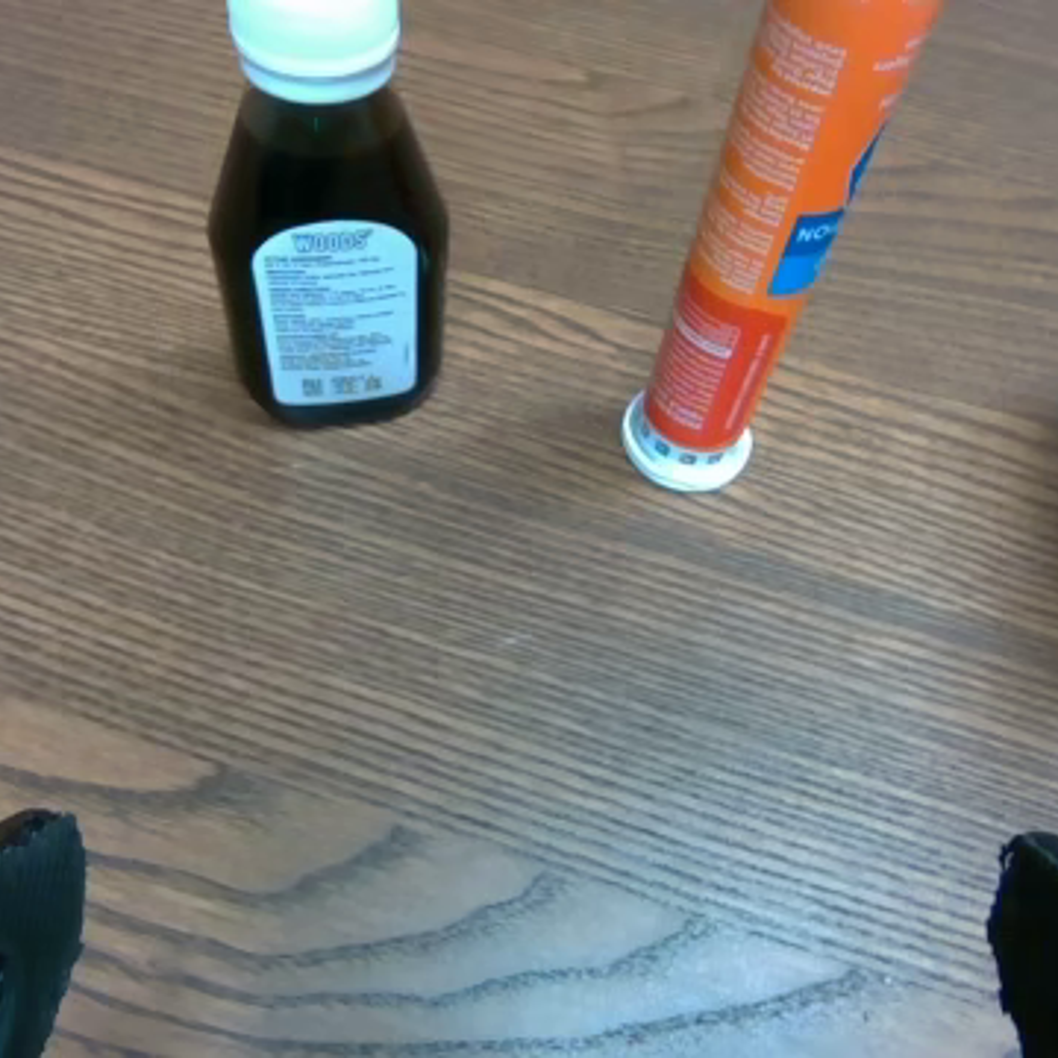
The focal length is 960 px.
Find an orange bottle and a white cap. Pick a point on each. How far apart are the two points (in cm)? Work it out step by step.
Orange bottle: pixel (836, 45), depth ≈ 15.3 cm
White cap: pixel (318, 45), depth ≈ 16.7 cm
Difference in the image plane ≈ 8.7 cm
Depth difference = 16.7 − 15.3 = 1.4 cm
Straight-line distance = √(difference in the image plane² + depth difference²) = √(8.7² + 1.4²) = 8.8 cm
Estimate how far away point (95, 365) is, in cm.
24.9
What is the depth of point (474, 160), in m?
0.315
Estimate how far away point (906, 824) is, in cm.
20.5
